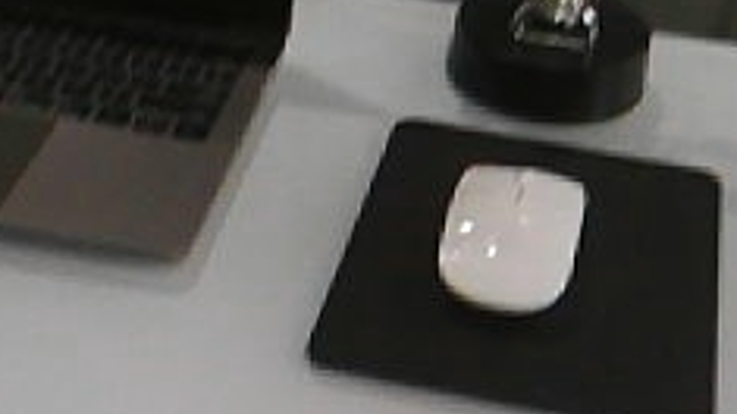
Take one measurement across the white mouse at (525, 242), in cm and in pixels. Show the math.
Real size ≈ 5.6 cm
Edge pixels: (447, 225), (575, 253)
Apparent size = √((575 - 447)² + (253 - 225)²) = 131 px
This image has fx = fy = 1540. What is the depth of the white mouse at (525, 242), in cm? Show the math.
Distance = focal length · real size / apparent size = 1540 · 5.6 / 131 = 65.8 cm
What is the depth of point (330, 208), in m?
0.71
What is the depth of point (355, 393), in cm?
60.1
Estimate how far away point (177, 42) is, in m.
0.81
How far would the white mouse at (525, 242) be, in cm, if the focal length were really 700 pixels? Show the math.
Distance = focal length · real size / apparent size = 700 · 5.6 / 131 = 29.9 cm
